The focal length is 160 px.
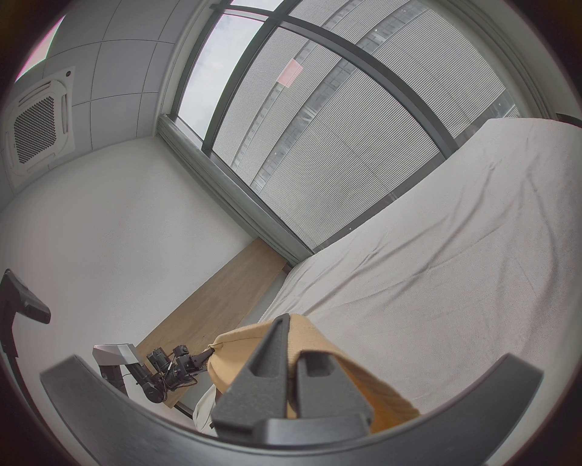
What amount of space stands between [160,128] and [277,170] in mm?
1709

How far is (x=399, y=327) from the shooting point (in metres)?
0.290

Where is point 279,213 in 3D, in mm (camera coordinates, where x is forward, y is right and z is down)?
(1514, -108, -195)

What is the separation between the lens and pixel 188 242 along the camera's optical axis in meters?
1.181

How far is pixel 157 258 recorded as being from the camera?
3.150ft

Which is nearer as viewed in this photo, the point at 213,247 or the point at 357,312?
the point at 357,312

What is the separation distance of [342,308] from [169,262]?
3.967 ft

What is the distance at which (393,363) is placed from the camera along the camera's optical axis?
0.229 meters

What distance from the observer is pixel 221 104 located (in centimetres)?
116.0

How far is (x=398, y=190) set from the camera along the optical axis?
936 mm

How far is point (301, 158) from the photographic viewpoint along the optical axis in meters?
1.166

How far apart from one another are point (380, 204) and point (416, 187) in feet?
1.093

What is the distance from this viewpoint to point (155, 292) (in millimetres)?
835

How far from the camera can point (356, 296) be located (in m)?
0.518

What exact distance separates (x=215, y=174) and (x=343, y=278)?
4.662 ft

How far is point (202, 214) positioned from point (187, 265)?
547 millimetres

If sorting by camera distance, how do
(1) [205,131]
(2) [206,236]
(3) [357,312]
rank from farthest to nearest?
(1) [205,131] > (2) [206,236] > (3) [357,312]

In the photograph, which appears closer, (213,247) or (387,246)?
(387,246)

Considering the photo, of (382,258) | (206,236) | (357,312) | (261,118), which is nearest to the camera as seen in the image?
(357,312)

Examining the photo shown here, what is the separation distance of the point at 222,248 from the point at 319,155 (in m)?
1.129

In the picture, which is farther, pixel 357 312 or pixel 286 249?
pixel 286 249

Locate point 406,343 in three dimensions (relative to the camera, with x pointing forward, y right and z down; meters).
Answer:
(0.244, 0.248, 0.236)

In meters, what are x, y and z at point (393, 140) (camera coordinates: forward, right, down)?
(0.825, 0.678, -0.613)
